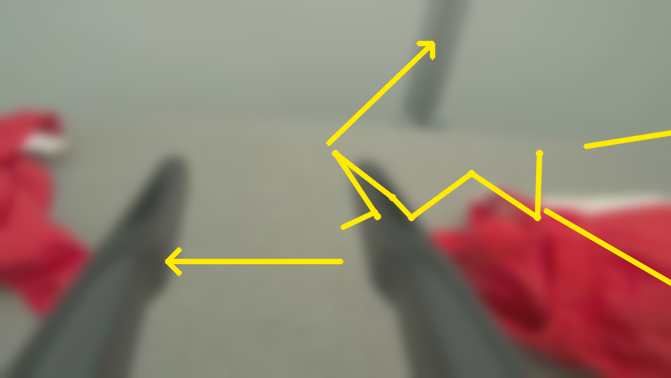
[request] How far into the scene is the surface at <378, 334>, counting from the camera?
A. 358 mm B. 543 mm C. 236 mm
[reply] C
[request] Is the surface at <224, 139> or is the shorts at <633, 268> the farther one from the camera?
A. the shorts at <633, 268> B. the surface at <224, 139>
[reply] B
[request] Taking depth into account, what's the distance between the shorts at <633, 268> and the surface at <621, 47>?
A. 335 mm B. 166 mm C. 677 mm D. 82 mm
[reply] C
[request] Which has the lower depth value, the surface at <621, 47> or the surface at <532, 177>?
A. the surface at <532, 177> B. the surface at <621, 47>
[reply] A
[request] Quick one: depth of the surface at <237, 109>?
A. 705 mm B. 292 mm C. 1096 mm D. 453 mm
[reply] A
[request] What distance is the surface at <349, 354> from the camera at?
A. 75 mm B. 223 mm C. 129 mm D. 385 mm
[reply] B
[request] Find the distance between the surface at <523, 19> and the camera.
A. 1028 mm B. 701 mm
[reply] B
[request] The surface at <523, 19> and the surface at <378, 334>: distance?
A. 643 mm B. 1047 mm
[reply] A
